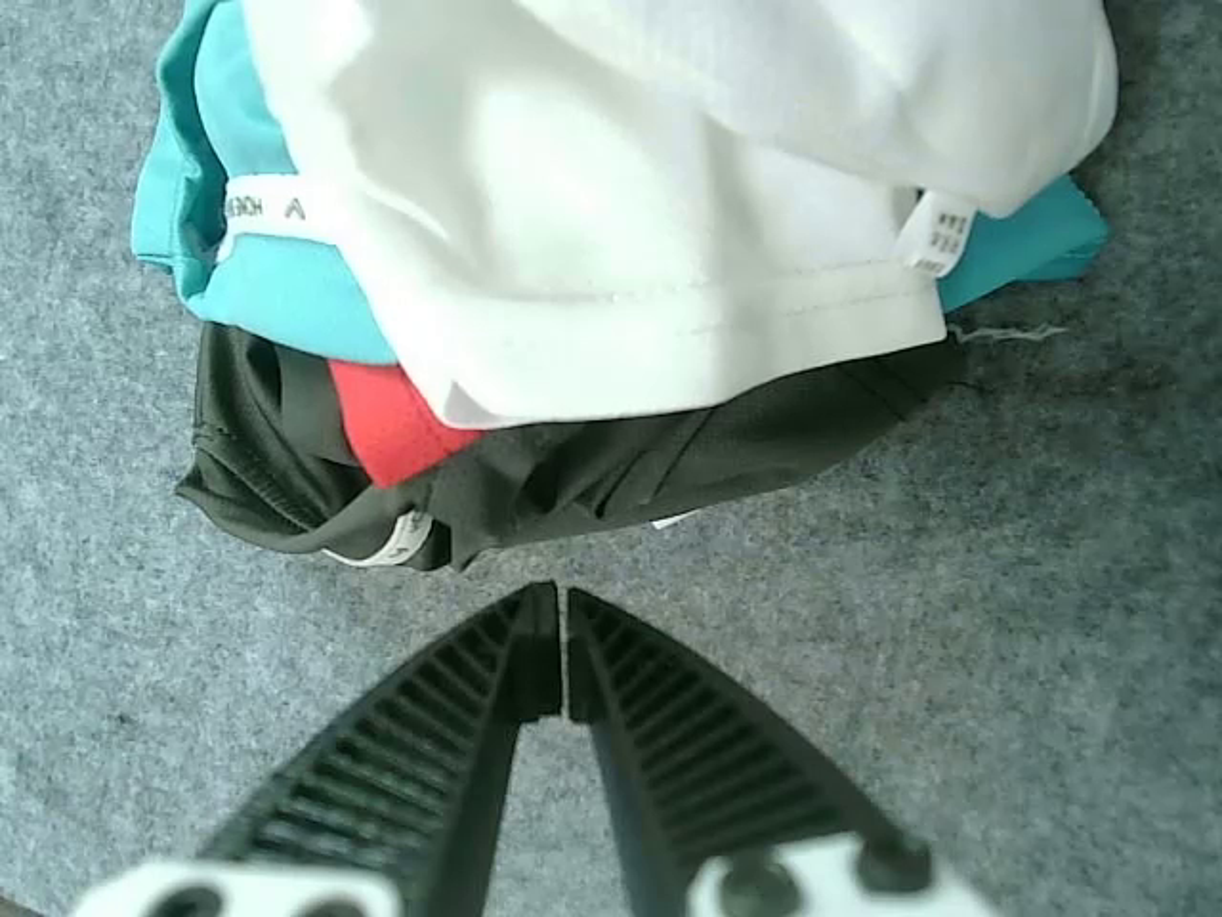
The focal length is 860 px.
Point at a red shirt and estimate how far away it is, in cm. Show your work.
Position in the image: (392, 421)
Edge pixels: (372, 367), (432, 467)
Apparent size = sqrt((432 - 372)^2 + (467 - 367)^2) = 117 px
Actual size ≈ 1.8 cm
Depth = focal length * actual size / apparent size = 860 * 1.8 / 117 = 13.2 cm
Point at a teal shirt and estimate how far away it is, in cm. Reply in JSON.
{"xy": [251, 270], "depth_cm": 16.0}
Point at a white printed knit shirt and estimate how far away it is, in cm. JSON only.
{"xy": [631, 174], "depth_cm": 11.6}
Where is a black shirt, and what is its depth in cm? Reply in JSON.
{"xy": [631, 469], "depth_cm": 20.6}
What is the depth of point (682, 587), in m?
0.227
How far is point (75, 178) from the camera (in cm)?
27.3
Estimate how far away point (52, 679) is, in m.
0.282
